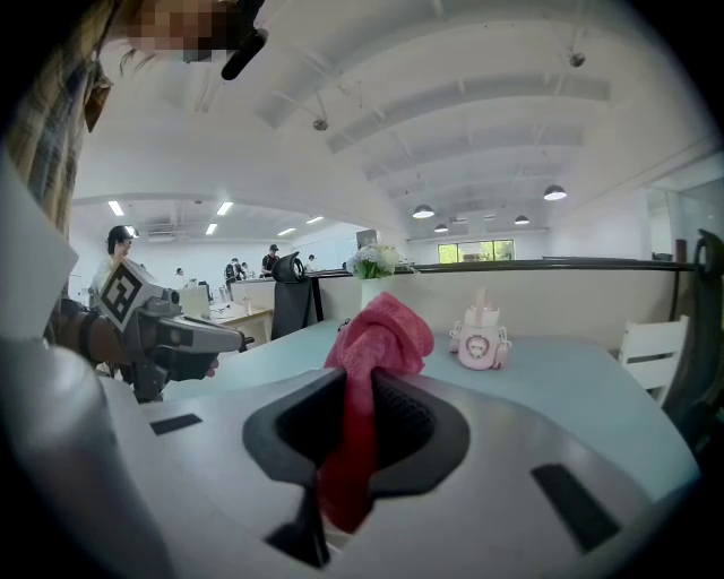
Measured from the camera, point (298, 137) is 2.58 meters away.
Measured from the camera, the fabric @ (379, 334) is 0.11 meters away.
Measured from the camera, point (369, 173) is 4.13 meters away.
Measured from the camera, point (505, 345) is 0.32 meters away.
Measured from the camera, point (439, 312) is 0.62 meters away.
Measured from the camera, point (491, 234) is 4.65 meters away.
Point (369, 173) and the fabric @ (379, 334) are 5.04 meters apart.
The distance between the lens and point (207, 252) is 4.13 meters.
